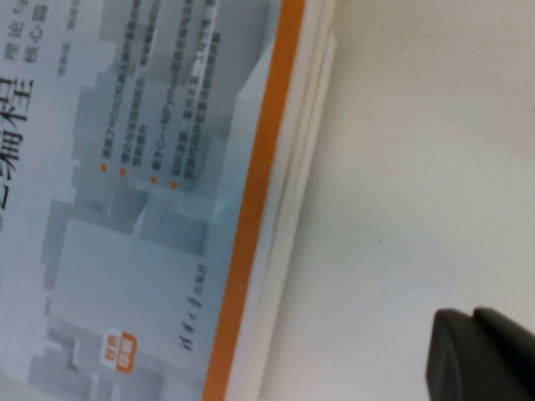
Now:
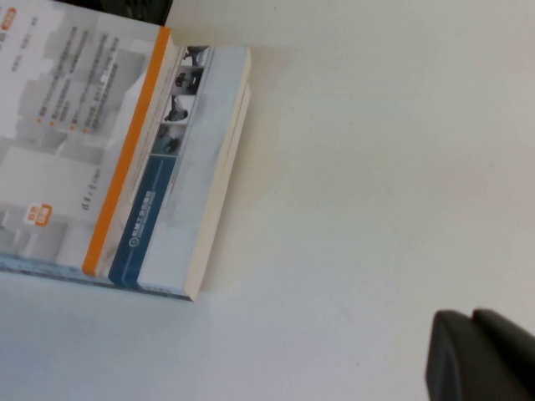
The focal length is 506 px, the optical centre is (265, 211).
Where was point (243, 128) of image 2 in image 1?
[326, 101]
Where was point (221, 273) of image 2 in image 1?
[287, 368]
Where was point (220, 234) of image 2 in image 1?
[284, 299]
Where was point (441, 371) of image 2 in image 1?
on the gripper
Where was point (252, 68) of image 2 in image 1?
out of view
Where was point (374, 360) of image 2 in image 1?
out of view
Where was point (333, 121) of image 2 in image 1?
[498, 99]
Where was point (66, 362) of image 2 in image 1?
out of view
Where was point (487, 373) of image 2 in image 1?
on the gripper
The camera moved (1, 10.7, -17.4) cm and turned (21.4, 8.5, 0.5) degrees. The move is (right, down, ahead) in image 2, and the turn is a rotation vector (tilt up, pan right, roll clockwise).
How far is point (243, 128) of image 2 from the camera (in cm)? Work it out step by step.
In image 1: (326, 101)
Lens distortion: small
Corrected for the turn = (326, 101) rotated by (-21.4, -8.5, -0.5) degrees = (249, 293)
Disparity in y = 293 - 128 = 165 px
Pixels from centre = 293 - 211 = 82 px
Depth = (focal length × move down - pixels from centre × move ahead) / disparity = (506 × 10.7 - 82 × (-17.4)) / 165 = (5414.2 - (-1426.8)) / 165 = 6841 / 165 = 41.5 cm
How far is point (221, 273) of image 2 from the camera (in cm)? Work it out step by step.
In image 1: (287, 368)
Lens distortion: small
Corrected for the turn = (287, 368) rotated by (-21.4, -8.5, -0.5) degrees = (210, 617)
Disparity in y = 617 - 273 = 344 px
Pixels from centre = 617 - 211 = 406 px
Depth = (focal length × move down - pixels from centre × move ahead) / disparity = (506 × 10.7 - 406 × (-17.4)) / 344 = (5414.2 - (-7064.4)) / 344 = 12478.6 / 344 = 36.3 cm
